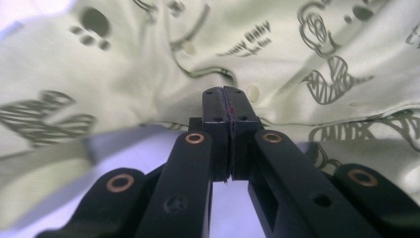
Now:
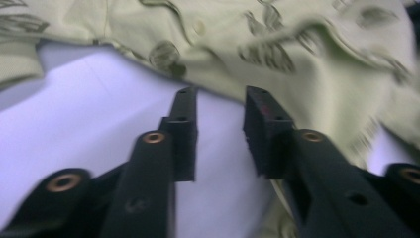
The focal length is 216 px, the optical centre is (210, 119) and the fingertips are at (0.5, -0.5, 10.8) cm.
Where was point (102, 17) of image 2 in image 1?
[148, 99]
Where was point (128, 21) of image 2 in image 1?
[174, 99]
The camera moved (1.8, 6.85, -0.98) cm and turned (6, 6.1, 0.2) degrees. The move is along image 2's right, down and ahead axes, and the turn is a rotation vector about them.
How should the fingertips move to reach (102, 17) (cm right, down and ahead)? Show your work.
Match in image 1: (148, 99)
Lens distortion: small
Corrected for the turn = (148, 99) rotated by (-6, -6.1, -0.2) degrees = (122, 122)
Disparity in y = 122 - 17 = 105 px
Pixels from centre = 122 - 119 = 3 px
Depth = (focal length × move down - pixels from centre × move ahead) / disparity = (216 × 6.85 - 3 × (-0.98)) / 105 = (1479.6 - (-2.94)) / 105 = 1482.54 / 105 = 14.1 cm
Right of the camera = (x - centre x) × depth / focal length = (102 - 210) × 14.1 / 216 = -7.0 cm
Down from the camera = (y - centre y) × depth / focal length = (17 - 119) × 14.1 / 216 = -6.7 cm
From the fingertips = (right, down, depth) - fingertips = (-7.0, -6.7, 14.1) - (0.5, -0.5, 10.8) = (-7.5, -6.2, 3.3) cm
Is that point where the fingertips would close? no
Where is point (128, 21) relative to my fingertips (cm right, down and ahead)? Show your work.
Match in image 1: (174, 99)
Lens distortion: small
Corrected for the turn = (174, 99) rotated by (-6, -6.1, -0.2) degrees = (150, 122)
Disparity in y = 122 - 21 = 101 px
Pixels from centre = 122 - 119 = 3 px
Depth = (focal length × move down - pixels from centre × move ahead) / disparity = (216 × 6.85 - 3 × (-0.98)) / 101 = (1479.6 - (-2.94)) / 101 = 1482.54 / 101 = 14.7 cm
Right of the camera = (x - centre x) × depth / focal length = (128 - 210) × 14.7 / 216 = -5.6 cm
Down from the camera = (y - centre y) × depth / focal length = (21 - 119) × 14.7 / 216 = -6.7 cm
From the fingertips = (right, down, depth) - fingertips = (-5.6, -6.7, 14.7) - (0.5, -0.5, 10.8) = (-6.1, -6.2, 3.9) cm
Is that point where the fingertips would close? no
